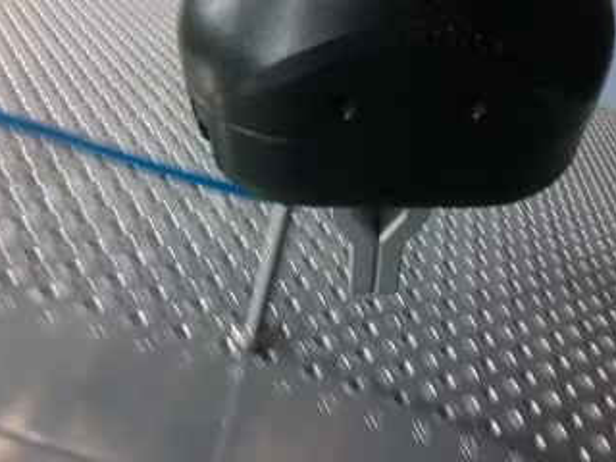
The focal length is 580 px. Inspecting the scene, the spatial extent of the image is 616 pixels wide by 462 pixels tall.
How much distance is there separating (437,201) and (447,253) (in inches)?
10.95

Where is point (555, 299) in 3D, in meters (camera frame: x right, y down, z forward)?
(0.148, 0.041, 0.345)

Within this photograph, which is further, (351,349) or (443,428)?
(351,349)

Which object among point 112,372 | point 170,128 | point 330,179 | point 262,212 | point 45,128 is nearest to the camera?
point 330,179

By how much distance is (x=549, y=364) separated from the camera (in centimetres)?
29.3

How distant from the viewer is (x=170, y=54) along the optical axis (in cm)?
54.9

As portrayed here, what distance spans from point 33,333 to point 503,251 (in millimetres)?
277

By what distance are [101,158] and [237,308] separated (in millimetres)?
150

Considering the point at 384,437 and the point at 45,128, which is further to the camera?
the point at 45,128

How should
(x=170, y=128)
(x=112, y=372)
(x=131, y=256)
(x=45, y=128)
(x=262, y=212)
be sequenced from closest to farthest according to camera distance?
(x=112, y=372)
(x=131, y=256)
(x=262, y=212)
(x=45, y=128)
(x=170, y=128)

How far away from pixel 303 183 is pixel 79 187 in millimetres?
275

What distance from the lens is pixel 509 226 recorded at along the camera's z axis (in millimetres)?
411

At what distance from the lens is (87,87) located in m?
0.45

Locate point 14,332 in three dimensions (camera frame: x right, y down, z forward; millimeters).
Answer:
(-116, 40, 237)

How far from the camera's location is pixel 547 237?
0.41 metres

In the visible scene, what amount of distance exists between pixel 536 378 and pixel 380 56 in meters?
0.25

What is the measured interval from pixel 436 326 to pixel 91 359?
0.17 metres

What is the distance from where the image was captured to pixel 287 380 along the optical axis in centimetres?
24.8

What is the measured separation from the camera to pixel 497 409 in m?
0.26

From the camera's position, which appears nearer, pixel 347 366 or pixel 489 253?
pixel 347 366

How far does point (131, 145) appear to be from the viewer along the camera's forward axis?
0.39 m

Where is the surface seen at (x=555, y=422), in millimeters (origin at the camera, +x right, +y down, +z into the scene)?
(112, 87, 261)

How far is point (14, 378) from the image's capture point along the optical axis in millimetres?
219
